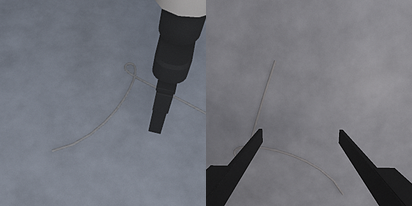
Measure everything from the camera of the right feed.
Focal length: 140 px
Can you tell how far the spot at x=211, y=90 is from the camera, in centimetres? 24.2 centimetres
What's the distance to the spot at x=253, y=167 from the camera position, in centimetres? 27.2 centimetres
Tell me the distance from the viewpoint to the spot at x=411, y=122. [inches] 10.8 inches
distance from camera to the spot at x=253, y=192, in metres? 0.281 metres
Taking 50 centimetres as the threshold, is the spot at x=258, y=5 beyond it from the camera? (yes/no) No
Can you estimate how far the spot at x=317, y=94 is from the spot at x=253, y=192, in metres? 0.248 metres
